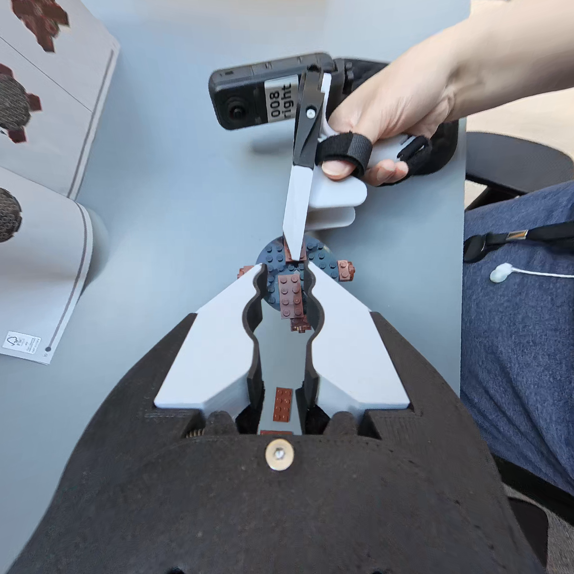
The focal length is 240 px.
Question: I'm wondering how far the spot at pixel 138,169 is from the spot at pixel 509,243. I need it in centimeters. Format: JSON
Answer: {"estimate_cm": 40.6}

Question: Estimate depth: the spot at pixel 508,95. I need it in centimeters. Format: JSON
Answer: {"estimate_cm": 19.3}

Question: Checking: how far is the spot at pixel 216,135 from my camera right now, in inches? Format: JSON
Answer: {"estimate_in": 11.0}

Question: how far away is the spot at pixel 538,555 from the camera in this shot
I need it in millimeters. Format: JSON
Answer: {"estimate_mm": 317}

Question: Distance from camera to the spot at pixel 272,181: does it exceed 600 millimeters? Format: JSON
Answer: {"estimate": false}

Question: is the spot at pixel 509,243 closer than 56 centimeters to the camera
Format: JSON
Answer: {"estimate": true}

